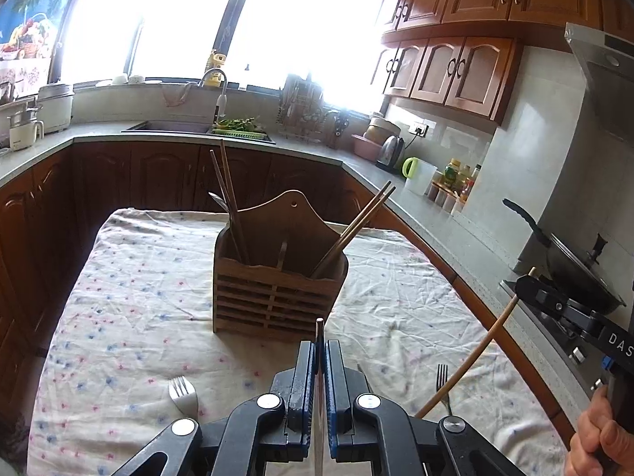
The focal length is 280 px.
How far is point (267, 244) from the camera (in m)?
0.339
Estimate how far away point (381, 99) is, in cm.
180.6
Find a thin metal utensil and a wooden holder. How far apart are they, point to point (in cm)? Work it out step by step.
Thin metal utensil: at (181, 389), depth ≈ 25.5 cm
Wooden holder: at (265, 300), depth ≈ 31.9 cm
Gap in the image plane ≈ 12.7 cm
Depth gap = 31.9 - 25.5 = 6.4 cm
Straight-line distance = √(gap in the image plane² + depth gap²) = √(12.7² + 6.4²) = 14.2 cm
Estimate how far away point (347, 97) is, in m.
1.749
